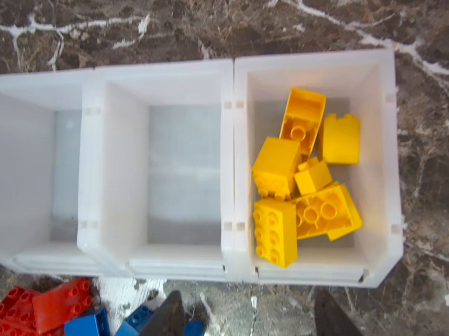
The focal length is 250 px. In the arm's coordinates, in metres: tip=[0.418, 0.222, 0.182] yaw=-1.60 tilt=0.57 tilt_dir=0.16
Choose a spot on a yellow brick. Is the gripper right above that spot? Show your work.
Yellow brick: pixel (275, 213)
Going straight down, the gripper lands at: (264, 240)
Gap right in the picture ≈ 0.009 m
Gap up in the picture ≈ 0.022 m
Picture right, in the arm's axes = (cos(yaw), sin(yaw)) = (cos(-1.60), sin(-1.60)) = (-0.029, -1.000)
Picture up, in the arm's axes = (-sin(yaw), cos(yaw)) = (1.000, -0.029)
Move = gap right × picture right + gap up × picture up = 0.009 × (-0.029, -1.000) + 0.022 × (1.000, -0.029) = (0.022, -0.010) m
Goal = tip + move = (0.418, 0.222) + (0.022, -0.010) = (0.440, 0.212) m
Distance to move = √(0.022² + (-0.010)²) = 0.024 m
Lined up (within 0.02 m)? 0.024 ≥ 0.02, so no
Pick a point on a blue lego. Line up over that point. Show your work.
Blue lego: pixel (88, 333)
Going straight down, the gripper lands at: (264, 240)
Gap right in the picture ≈ -0.189 m
Gap up in the picture ≈ -0.104 m
Picture right, in the arm's axes = (cos(yaw), sin(yaw)) = (cos(-1.60), sin(-1.60)) = (-0.029, -1.000)
Picture up, in the arm's axes = (-sin(yaw), cos(yaw)) = (1.000, -0.029)
Move = gap right × picture right + gap up × picture up = -0.189 × (-0.029, -1.000) + (-0.104) × (1.000, -0.029) = (-0.099, 0.192) m
Goal = tip + move = (0.418, 0.222) + (-0.099, 0.192) = (0.319, 0.414) m
Distance to move = √((-0.099)² + 0.192²) = 0.216 m
Lined up before moving (within 0.02 m)? 0.216 ≥ 0.02, so no
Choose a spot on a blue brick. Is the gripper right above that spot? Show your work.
Blue brick: pixel (194, 331)
Going straight down, the gripper lands at: (264, 240)
Gap right in the picture ≈ -0.072 m
Gap up in the picture ≈ -0.093 m
Picture right, in the arm's axes = (cos(yaw), sin(yaw)) = (cos(-1.60), sin(-1.60)) = (-0.029, -1.000)
Picture up, in the arm's axes = (-sin(yaw), cos(yaw)) = (1.000, -0.029)
Move = gap right × picture right + gap up × picture up = -0.072 × (-0.029, -1.000) + (-0.093) × (1.000, -0.029) = (-0.091, 0.075) m
Goal = tip + move = (0.418, 0.222) + (-0.091, 0.075) = (0.327, 0.297) m
Distance to move = √((-0.091)² + 0.075²) = 0.118 m
Lined up (within 0.02 m)? 0.118 ≥ 0.02, so no
